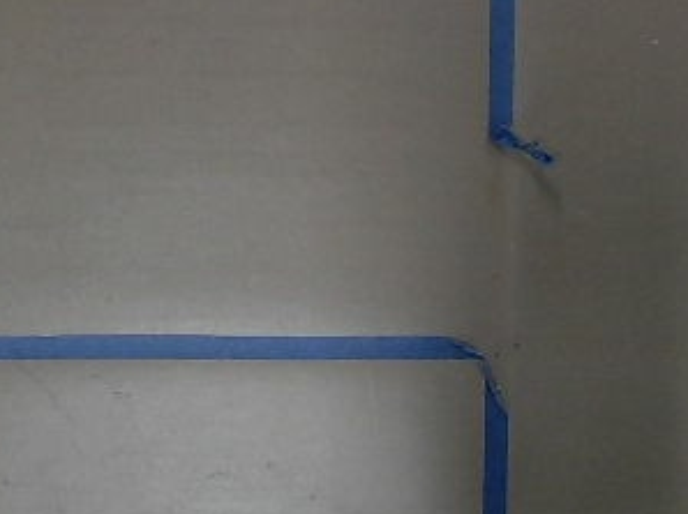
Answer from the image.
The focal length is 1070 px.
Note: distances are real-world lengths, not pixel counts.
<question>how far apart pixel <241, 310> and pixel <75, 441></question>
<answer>~0.091 m</answer>
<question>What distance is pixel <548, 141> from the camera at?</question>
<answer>~0.436 m</answer>
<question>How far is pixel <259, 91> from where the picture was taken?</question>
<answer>~0.443 m</answer>
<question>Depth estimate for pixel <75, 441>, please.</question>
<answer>~0.457 m</answer>
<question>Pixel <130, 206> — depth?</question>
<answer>~0.449 m</answer>
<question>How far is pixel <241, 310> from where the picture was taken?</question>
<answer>~0.449 m</answer>
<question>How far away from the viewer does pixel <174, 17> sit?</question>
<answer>~0.443 m</answer>
